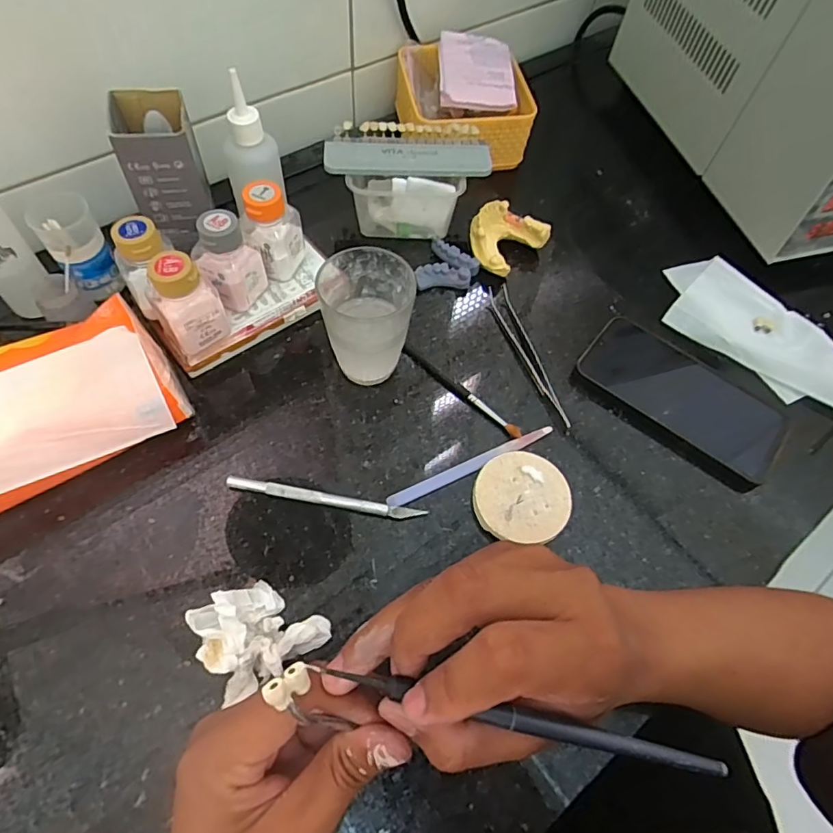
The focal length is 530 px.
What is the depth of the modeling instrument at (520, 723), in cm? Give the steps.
Edge pixels: (308, 665), (729, 771)
True span across the view ≈ 15.8 cm
Span in the image = √((729 - 308)² + (771 - 665)²) = 434 px
Distance from the camera = focal length × true span / span in the image = 530 × 15.8 / 434 = 19.3 cm
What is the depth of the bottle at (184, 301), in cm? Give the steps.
Edge pixels: (156, 256), (215, 347)
True span across the view ≈ 7.8 cm
Span in the image = √((215 - 156)² + (347 - 256)²) = 108 px
Distance from the camera = focal length × true span / span in the image = 530 × 7.8 / 108 = 38.3 cm
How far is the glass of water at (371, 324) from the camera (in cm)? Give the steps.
Edge pixels: (365, 246), (365, 386)
True span across the view ≈ 10.5 cm
Span in the image = 386 - 246 = 140 px
Distance from the camera = focal length × true span / span in the image = 530 × 10.5 / 140 = 39.8 cm
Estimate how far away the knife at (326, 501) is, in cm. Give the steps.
Edge pixels: (225, 480), (420, 516)
True span across the view ≈ 14.0 cm
Span in the image = √((420 - 225)² + (516 - 480)²) = 198 px
Distance from the camera = focal length × true span / span in the image = 530 × 14.0 / 198 = 37.5 cm
